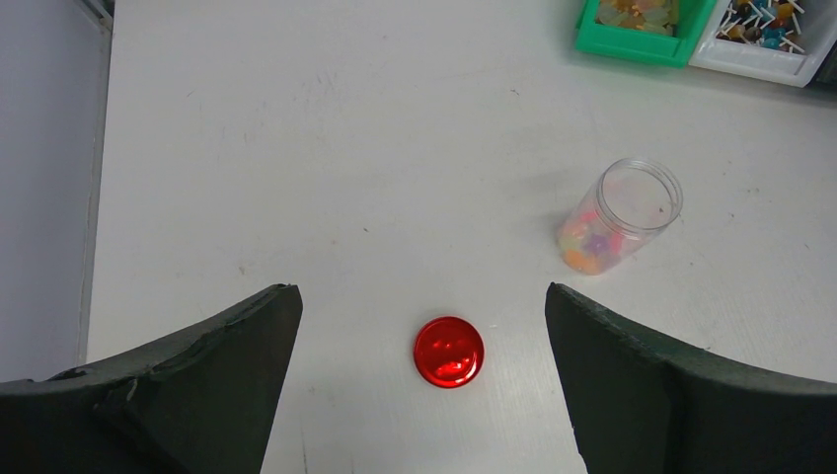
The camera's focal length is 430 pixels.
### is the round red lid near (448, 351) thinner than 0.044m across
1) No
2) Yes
1

